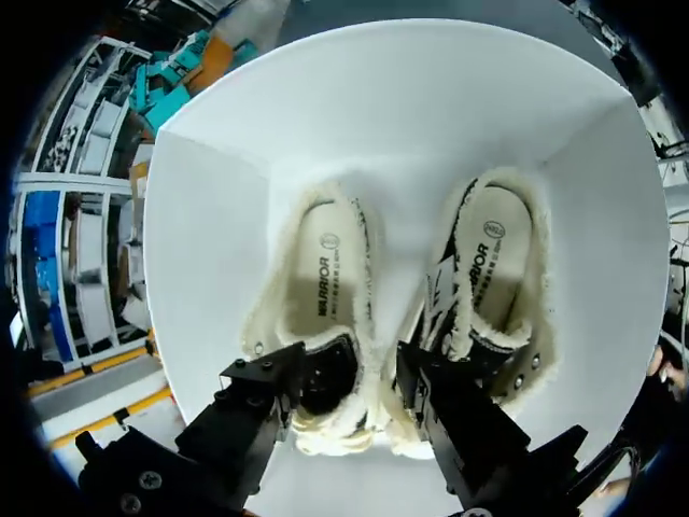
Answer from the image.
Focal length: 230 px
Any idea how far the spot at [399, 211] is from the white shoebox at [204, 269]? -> 17 centimeters
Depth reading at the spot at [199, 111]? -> 9 centimeters
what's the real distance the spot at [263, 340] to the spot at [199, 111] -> 16 centimeters
